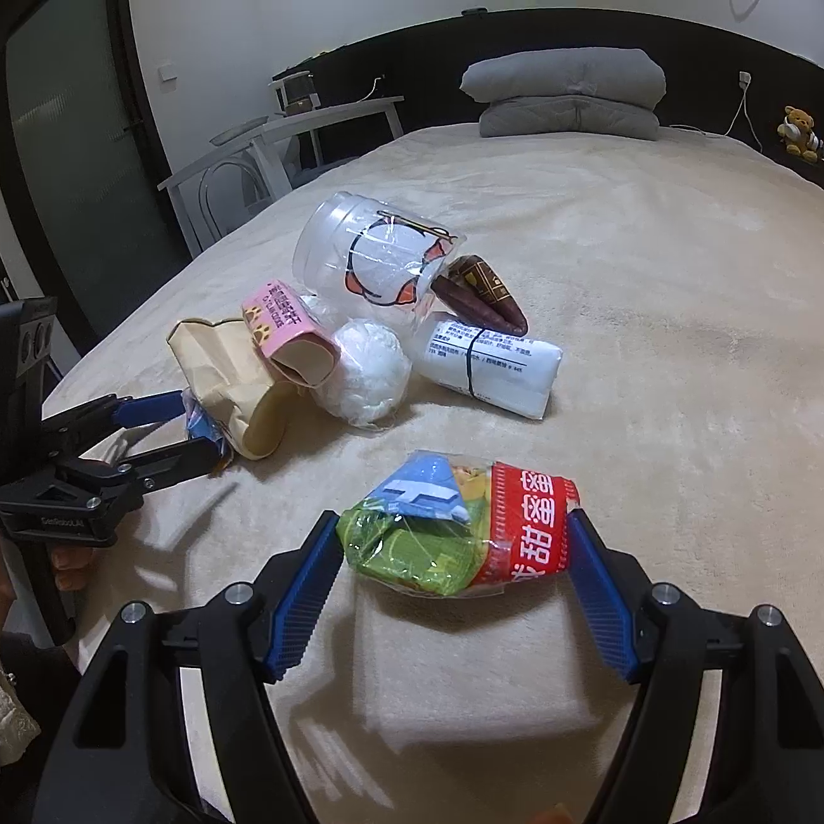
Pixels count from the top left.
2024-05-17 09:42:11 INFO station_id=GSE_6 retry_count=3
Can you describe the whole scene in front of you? You are looking across a bed with a cream cover, where your blue-padded jaws hold a colourful wrapped packet. Beyond it lie a clear plastic jar, a pink carton, a white bundle and other small items, while another gripper reaches in from the left. Grey pillows, a white table and a dark door are in the background.
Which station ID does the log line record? The log line records the station ID GSE_6.
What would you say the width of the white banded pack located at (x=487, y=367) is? 3.3 centimetres
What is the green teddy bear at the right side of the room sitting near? The teddy bear isn't green but orange-brown and white, and it sits near the dark headboard on the right.
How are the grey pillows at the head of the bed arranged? Stacked in a pile
